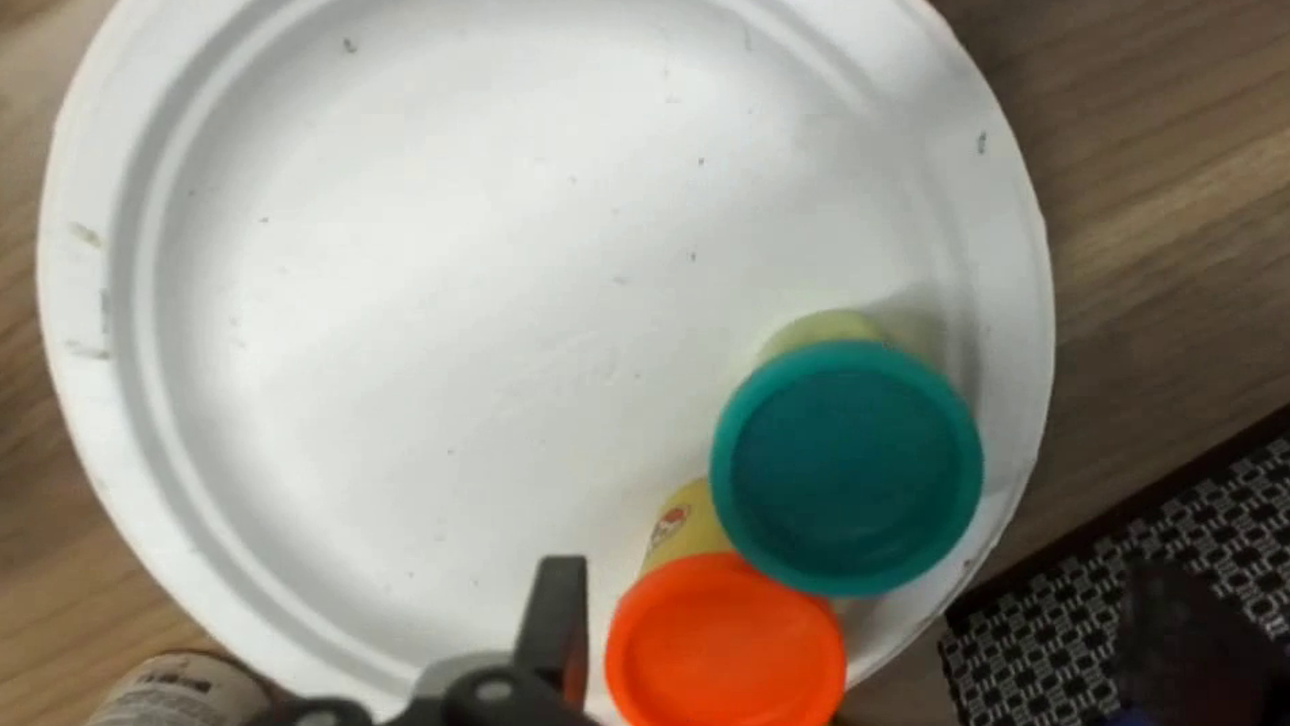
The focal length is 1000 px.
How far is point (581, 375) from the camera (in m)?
0.236
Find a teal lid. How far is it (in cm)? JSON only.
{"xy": [848, 455], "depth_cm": 18.7}
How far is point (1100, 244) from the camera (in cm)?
22.0
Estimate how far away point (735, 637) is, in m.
0.204
